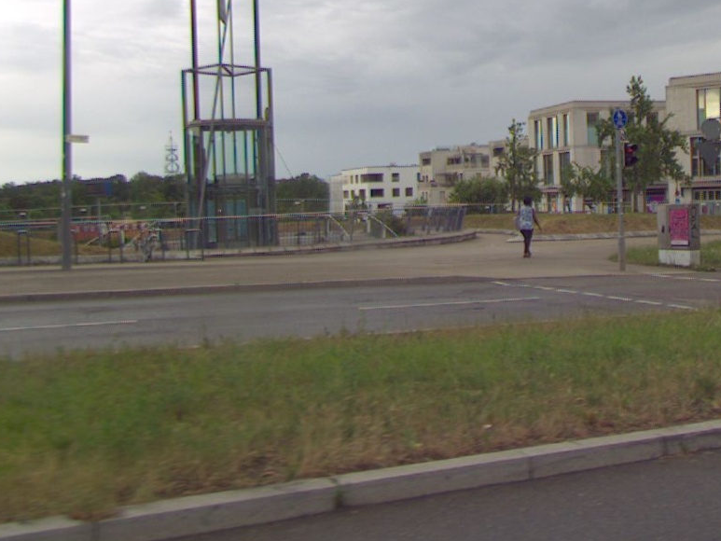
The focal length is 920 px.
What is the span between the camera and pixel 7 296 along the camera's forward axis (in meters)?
14.0

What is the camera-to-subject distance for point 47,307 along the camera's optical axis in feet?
41.4

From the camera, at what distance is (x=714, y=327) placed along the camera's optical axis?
26.3 feet

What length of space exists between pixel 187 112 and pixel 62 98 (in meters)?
19.5

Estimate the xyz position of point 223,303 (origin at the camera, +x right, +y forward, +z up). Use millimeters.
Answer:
(-1807, 12972, -408)

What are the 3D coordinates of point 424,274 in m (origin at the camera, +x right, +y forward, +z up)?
(1.23, 17.30, -0.07)

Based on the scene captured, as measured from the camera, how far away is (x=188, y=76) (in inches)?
1578

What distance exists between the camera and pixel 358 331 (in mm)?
8956

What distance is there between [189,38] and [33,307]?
96.2 ft

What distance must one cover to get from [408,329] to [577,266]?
10641 mm

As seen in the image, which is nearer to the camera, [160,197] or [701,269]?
[701,269]

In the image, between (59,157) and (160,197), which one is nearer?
(59,157)

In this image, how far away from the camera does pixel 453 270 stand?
17.9m

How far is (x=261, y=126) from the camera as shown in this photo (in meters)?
39.4

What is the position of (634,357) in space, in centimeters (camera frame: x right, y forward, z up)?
(204, 668, -63)

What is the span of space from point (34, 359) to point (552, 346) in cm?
409

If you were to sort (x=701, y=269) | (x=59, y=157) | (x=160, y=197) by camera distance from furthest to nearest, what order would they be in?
(x=160, y=197)
(x=59, y=157)
(x=701, y=269)

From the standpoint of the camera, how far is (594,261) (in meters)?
20.4

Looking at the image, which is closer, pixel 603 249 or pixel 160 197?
pixel 603 249

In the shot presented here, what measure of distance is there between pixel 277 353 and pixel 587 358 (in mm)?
2461

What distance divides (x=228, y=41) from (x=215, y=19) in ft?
11.2

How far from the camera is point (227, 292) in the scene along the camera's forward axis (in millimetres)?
14370

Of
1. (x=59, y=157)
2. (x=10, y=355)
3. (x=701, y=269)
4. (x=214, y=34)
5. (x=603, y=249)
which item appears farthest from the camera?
(x=214, y=34)
